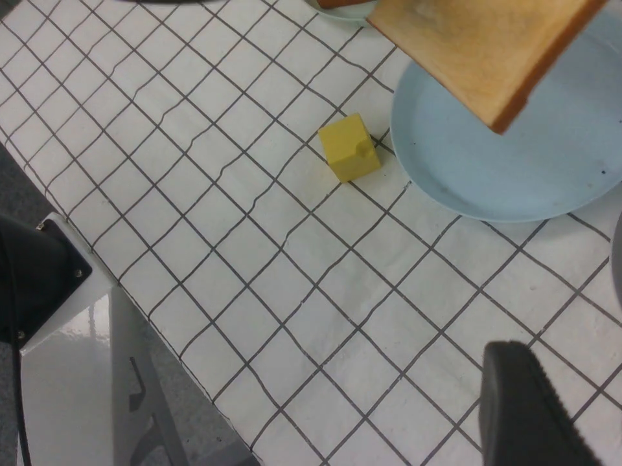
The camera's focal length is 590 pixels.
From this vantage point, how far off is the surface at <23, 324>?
The depth is 52.5cm.

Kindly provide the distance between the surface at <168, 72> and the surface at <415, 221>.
Estimated: 30.8cm.

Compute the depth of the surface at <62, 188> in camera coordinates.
About 59.4cm from the camera.

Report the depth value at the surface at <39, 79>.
That's 66.7cm.

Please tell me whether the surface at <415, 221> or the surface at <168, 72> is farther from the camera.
Probably the surface at <168, 72>.

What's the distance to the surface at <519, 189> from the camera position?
41.6cm or so.

